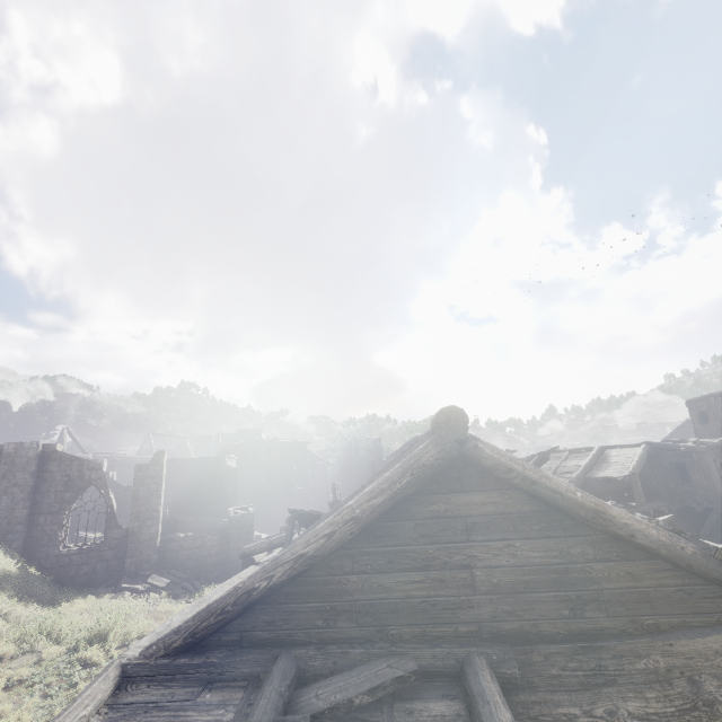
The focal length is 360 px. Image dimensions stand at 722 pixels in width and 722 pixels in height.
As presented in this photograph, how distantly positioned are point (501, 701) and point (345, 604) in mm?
1898

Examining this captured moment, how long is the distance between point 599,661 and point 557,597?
2.32 feet

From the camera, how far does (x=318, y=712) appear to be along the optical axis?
367cm

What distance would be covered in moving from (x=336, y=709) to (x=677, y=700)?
3.62m

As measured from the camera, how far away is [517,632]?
434 centimetres

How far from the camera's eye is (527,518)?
15.0 ft

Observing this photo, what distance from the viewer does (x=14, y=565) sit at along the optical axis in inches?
554

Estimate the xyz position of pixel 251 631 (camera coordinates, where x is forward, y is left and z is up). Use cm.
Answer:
(461, 141, -345)

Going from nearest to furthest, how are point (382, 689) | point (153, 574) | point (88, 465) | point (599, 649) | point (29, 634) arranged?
point (382, 689) < point (599, 649) < point (29, 634) < point (153, 574) < point (88, 465)

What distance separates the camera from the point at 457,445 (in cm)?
460

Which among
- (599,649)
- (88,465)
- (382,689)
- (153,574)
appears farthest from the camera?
(88,465)

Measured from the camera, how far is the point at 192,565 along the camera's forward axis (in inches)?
737

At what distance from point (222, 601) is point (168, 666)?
937mm

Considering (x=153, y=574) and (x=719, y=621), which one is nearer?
(x=719, y=621)

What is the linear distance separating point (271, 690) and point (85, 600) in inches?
611

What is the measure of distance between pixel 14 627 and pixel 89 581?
546cm

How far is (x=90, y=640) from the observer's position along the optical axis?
11.5m

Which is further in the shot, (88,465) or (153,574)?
(88,465)

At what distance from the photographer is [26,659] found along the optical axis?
10.3 metres

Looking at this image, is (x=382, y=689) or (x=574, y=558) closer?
(x=382, y=689)

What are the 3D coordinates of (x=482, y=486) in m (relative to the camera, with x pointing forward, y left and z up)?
(4.69, -1.57, -1.63)

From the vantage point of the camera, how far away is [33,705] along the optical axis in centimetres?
850

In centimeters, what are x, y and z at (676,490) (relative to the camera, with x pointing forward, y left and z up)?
(1841, -1608, -659)
